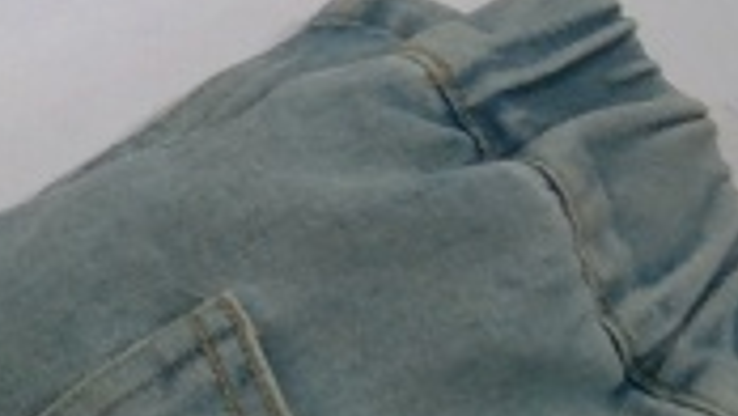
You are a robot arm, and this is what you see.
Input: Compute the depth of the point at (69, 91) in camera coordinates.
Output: It's roughly 0.247 metres from the lens.
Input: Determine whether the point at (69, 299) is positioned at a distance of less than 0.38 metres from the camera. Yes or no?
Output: Yes
